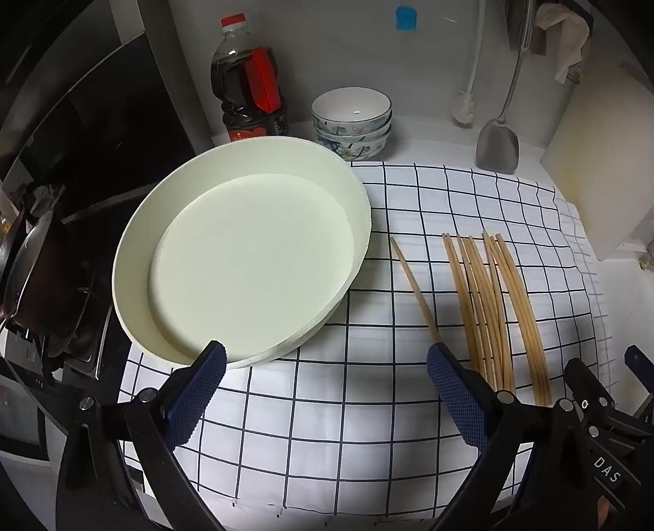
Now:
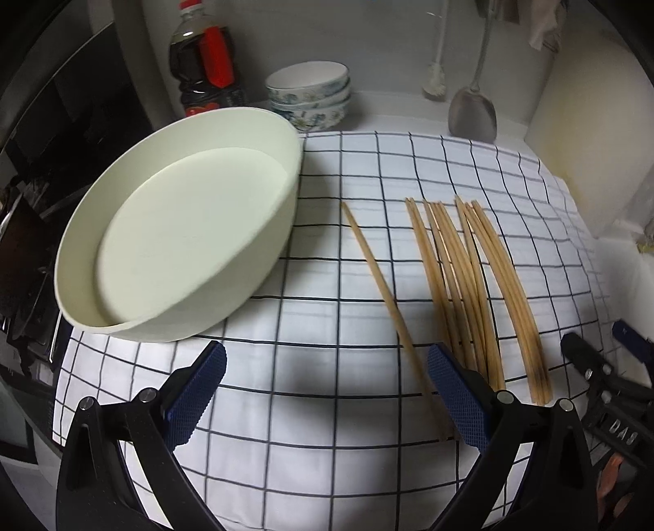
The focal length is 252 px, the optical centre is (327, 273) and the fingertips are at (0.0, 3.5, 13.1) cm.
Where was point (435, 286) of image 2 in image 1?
[466, 313]
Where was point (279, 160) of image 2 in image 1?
[333, 194]
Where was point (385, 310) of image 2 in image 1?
[429, 334]
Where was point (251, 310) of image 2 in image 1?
[322, 335]
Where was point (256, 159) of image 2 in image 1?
[308, 190]
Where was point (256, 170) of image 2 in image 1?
[307, 200]
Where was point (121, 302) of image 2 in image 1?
[182, 324]
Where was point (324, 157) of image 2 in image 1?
[371, 189]
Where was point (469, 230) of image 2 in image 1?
[493, 263]
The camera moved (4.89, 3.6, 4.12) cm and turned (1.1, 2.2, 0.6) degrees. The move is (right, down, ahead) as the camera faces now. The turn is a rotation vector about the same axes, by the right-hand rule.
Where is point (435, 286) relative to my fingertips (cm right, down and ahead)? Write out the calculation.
Match in image 1: (466, 313)
Lens distortion: too large to triangulate
Depth by eye ~ 20.5 cm
Right of the camera ~ 9.5 cm
Down from the camera ~ 1.2 cm
From the fingertips = (right, down, depth) - fingertips = (9.5, 1.2, 20.5) - (0.0, 3.5, 13.1) = (9.5, -2.3, 7.4) cm
Between the fingers? no
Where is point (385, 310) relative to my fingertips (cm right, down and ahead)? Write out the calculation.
Match in image 1: (429, 334)
Lens distortion: too large to triangulate
Depth by eye ~ 20.0 cm
Right of the camera ~ 4.8 cm
Down from the camera ~ 3.1 cm
From the fingertips = (right, down, depth) - fingertips = (4.8, 3.1, 20.0) - (0.0, 3.5, 13.1) = (4.8, -0.4, 6.9) cm
Between the fingers? no
